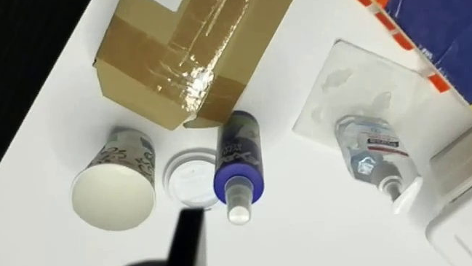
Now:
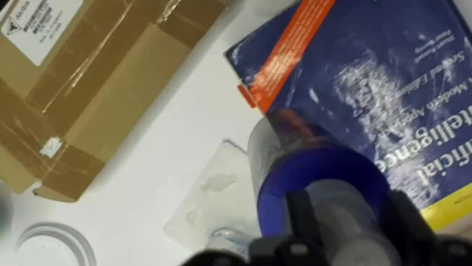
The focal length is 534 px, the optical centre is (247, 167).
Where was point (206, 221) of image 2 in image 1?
[329, 114]
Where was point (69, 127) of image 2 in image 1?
[213, 60]
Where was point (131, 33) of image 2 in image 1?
out of view
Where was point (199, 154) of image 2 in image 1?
[315, 57]
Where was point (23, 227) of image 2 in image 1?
[167, 159]
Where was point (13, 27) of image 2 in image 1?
out of view
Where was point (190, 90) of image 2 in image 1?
[300, 2]
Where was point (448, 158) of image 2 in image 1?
out of view
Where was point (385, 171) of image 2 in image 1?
out of view
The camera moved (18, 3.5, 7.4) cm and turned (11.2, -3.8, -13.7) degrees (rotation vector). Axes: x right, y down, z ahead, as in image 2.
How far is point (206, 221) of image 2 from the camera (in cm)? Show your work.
Same point in image 1: (329, 114)
Lens distortion: small
Without the rotation = (329, 114) rotated by (-11.2, 3.8, 13.7) degrees = (364, 243)
Parallax in x = 364 - 206 = 158 px
Pixels from centre = 364 - 247 = 117 px
Depth = (focal length * move right - pixels from centre * move ahead) / parallax = (534 * 18 - 117 * 7.4) / 158 = (9612 - 865.8) / 158 = 8746.2 / 158 = 55.4 cm
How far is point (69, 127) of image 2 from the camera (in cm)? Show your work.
Same point in image 1: (213, 60)
Lens distortion: small
Without the rotation = (213, 60) rotated by (-11.2, 3.8, 13.7) degrees = (262, 164)
Parallax in x = 262 - 69 = 193 px
Pixels from centre = 262 - 247 = 15 px
Depth = (focal length * move right - pixels from centre * move ahead) / parallax = (534 * 18 - 15 * 7.4) / 193 = (9612 - 111) / 193 = 9501 / 193 = 49.2 cm
